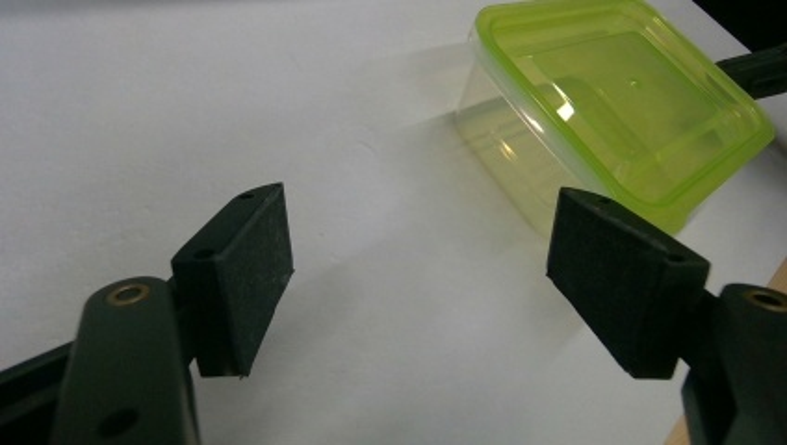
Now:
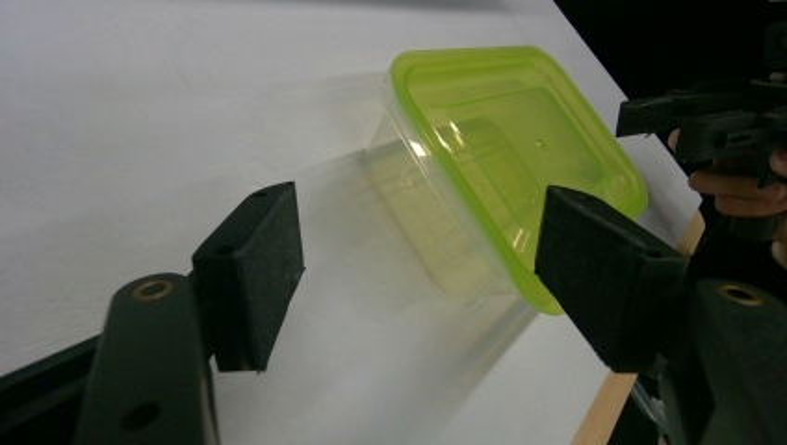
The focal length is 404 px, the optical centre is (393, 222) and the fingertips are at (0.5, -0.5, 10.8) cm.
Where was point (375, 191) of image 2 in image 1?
[467, 147]
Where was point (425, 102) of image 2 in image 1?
[512, 52]
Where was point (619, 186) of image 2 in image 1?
[733, 121]
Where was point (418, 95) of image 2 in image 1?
[505, 45]
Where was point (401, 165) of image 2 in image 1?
[492, 124]
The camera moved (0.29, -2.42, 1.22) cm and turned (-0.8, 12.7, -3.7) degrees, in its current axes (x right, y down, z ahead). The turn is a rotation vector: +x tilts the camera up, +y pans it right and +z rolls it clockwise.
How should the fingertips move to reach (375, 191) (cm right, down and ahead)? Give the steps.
Same point in image 1: (467, 147)
Lens distortion: small
Corrected for the turn = (467, 147) rotated by (0.8, -12.7, 3.7) degrees = (382, 144)
Shift in y = 144 - 191 = -47 px
Pixels from centre = 144 - 222 = -78 px
Depth = (focal length · move down - pixels from centre · move ahead) / shift = (404 · (-2.42) - (-78) · 1.22) / (-47) = (-977.68 - (-95.16)) / (-47) = -882.52 / (-47) = 18.8 cm
Right of the camera = (x - centre x) · depth / focal length = (375 - 393) · 18.8 / 404 = -0.8 cm
Down from the camera = (y - centre y) · depth / focal length = (191 - 222) · 18.8 / 404 = -1.4 cm
From the fingertips = (right, down, depth) - fingertips = (-0.8, -1.4, 18.8) - (0.5, -0.5, 10.8) = (-1.3, -0.9, 8.0) cm
Would the fingertips close on that exact spot? no
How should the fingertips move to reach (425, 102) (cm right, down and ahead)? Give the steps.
Same point in image 1: (512, 52)
Lens distortion: small
Corrected for the turn = (512, 52) rotated by (0.8, -12.7, 3.7) degrees = (430, 57)
Shift in y = 57 - 102 = -45 px
Pixels from centre = 57 - 222 = -165 px
Depth = (focal length · move down - pixels from centre · move ahead) / shift = (404 · (-2.42) - (-165) · 1.22) / (-45) = (-977.68 - (-201.3)) / (-45) = -776.38 / (-45) = 17.3 cm
Right of the camera = (x - centre x) · depth / focal length = (425 - 393) · 17.3 / 404 = 1.4 cm
Down from the camera = (y - centre y) · depth / focal length = (102 - 222) · 17.3 / 404 = -5.1 cm
From the fingertips = (right, down, depth) - fingertips = (1.4, -5.1, 17.3) - (0.5, -0.5, 10.8) = (0.9, -4.6, 6.5) cm
Would the fingertips close on that exact spot? no
